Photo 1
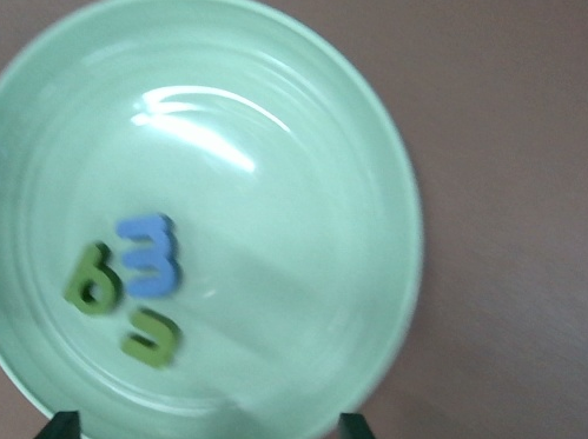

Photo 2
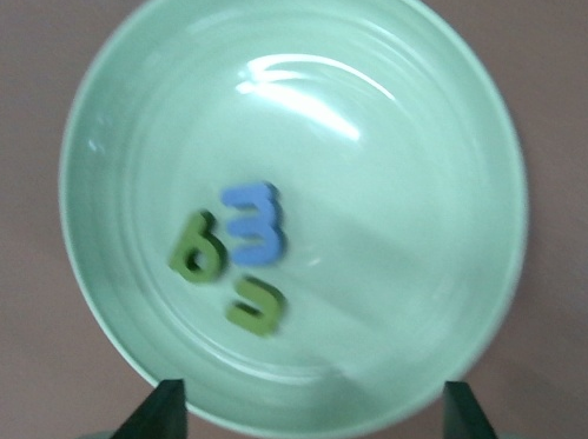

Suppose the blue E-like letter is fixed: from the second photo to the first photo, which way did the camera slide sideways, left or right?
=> Right
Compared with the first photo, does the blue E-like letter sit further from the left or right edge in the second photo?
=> Left
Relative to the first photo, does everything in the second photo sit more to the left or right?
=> Right
